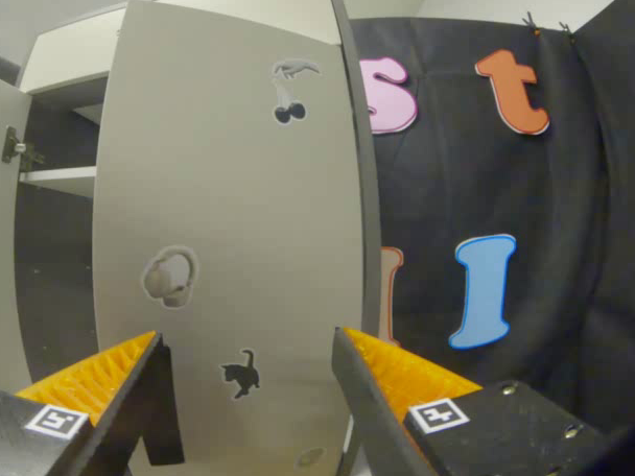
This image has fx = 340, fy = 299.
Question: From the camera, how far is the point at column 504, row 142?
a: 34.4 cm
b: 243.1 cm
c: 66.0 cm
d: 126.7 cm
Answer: c

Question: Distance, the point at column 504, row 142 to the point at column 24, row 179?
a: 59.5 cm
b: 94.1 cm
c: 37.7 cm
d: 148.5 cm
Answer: b

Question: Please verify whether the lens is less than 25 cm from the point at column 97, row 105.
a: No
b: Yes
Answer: a

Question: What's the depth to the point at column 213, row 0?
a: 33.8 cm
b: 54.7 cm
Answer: a

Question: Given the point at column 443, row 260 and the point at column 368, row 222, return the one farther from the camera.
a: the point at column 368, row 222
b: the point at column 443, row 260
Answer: b

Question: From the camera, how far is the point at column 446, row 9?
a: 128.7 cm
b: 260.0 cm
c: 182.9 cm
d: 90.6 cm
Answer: a

